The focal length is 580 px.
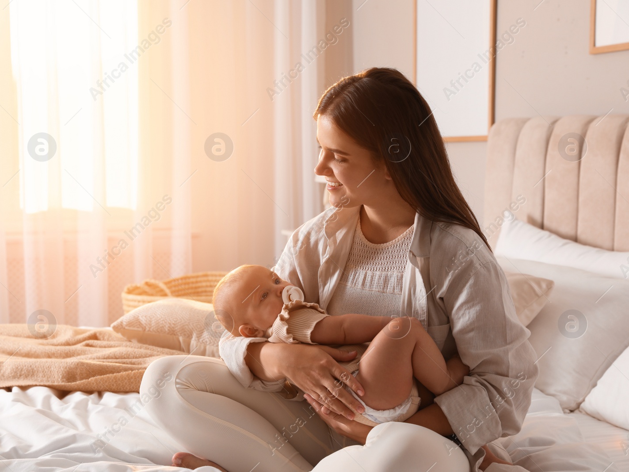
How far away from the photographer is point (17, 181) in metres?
3.20

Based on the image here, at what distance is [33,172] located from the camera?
3171 mm

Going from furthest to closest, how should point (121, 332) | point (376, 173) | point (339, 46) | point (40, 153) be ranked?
point (339, 46) > point (40, 153) > point (121, 332) > point (376, 173)

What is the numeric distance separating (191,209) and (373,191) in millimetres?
2447

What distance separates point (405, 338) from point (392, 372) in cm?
7

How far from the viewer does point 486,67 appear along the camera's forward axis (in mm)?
2554

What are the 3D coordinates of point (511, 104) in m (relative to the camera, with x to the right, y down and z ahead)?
(0.84, -0.56, 2.48)

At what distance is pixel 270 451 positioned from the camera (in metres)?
1.23

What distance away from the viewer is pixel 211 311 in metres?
2.03

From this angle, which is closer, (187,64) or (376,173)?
(376,173)

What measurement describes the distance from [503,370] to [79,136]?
2853mm

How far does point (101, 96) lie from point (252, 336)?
242 centimetres

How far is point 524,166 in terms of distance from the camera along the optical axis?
223cm

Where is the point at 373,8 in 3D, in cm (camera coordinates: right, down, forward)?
(35, -134, 342)

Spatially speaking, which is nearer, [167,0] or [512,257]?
[512,257]

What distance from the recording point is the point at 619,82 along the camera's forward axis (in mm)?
2005

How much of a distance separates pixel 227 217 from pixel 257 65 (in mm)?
981

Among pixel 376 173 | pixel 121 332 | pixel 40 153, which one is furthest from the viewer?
pixel 40 153

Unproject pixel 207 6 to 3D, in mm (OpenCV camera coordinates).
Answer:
(-659, -1404, 3551)

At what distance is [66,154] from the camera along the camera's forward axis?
3.26 m

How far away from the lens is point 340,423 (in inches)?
47.1

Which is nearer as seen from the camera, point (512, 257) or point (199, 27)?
point (512, 257)

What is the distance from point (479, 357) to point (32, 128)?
113 inches
